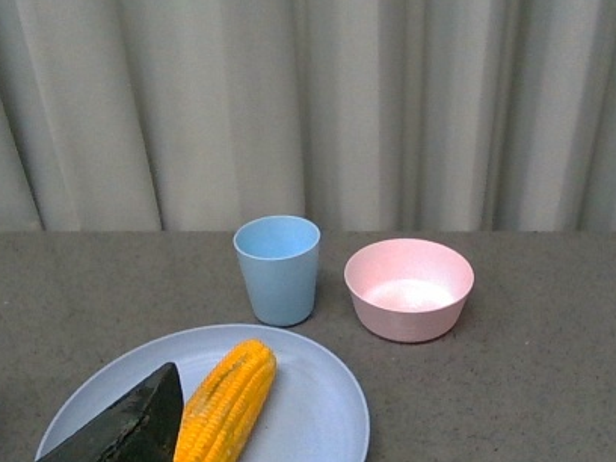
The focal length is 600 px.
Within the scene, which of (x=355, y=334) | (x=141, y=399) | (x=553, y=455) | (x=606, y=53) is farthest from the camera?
(x=606, y=53)

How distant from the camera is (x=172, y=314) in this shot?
59.4cm

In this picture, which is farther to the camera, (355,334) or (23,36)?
(23,36)

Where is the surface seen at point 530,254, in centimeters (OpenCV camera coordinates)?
(25.2, 2.6, 65.9)

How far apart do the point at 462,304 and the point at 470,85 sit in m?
0.251

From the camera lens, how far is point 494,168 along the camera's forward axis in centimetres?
69.7

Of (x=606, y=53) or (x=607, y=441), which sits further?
(x=606, y=53)

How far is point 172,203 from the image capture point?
0.734m

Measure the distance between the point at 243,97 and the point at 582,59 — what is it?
0.356m

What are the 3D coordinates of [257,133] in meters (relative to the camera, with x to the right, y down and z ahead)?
(-0.053, -0.106, 0.665)

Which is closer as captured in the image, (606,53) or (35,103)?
(606,53)

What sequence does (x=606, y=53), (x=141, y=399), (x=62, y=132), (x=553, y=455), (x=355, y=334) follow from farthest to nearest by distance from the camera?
(x=62, y=132) → (x=606, y=53) → (x=355, y=334) → (x=553, y=455) → (x=141, y=399)

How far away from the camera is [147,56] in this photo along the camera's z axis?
0.651m

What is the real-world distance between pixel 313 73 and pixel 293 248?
20.3 centimetres

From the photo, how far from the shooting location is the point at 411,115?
681 mm

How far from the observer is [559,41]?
1.993ft

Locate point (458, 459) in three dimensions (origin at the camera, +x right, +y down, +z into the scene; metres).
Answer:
(0.107, 0.163, 0.417)

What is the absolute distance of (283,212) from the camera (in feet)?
2.367

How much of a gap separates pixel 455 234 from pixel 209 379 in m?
0.376

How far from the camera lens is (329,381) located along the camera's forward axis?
471 mm

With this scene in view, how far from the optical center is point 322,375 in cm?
47.9

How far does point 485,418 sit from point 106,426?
1.369 feet

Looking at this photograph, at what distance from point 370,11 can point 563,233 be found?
1.127 ft
